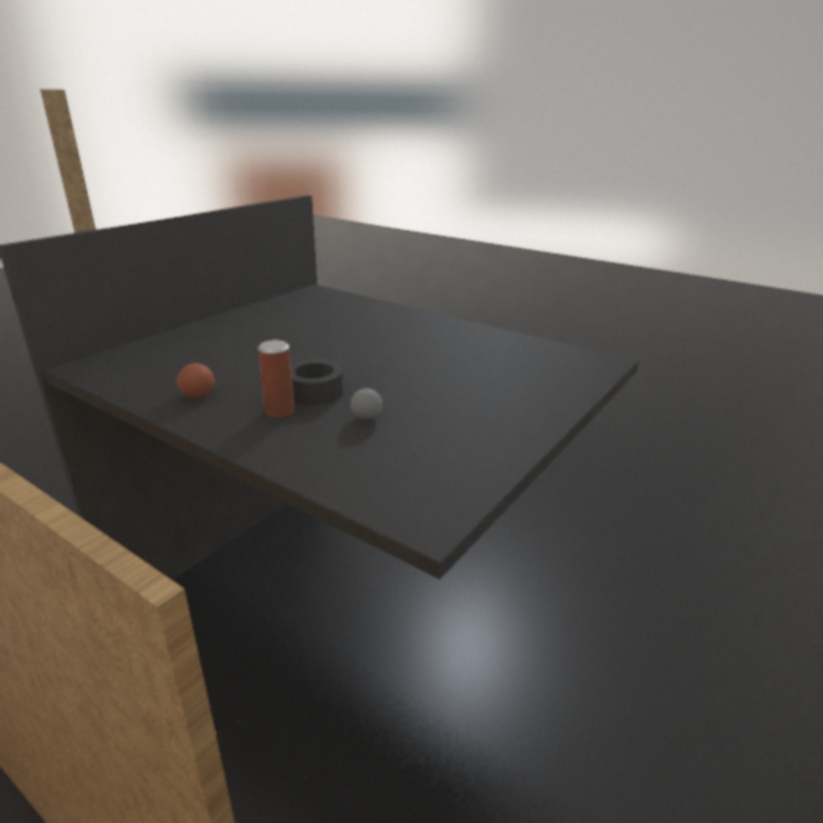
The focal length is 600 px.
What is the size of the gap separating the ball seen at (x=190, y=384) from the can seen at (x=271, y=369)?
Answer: 120 millimeters.
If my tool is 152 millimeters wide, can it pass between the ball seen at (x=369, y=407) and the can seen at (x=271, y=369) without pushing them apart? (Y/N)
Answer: N.
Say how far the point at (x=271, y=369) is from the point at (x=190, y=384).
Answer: 185 millimeters.
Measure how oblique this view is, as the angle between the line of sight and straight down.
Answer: 62°.
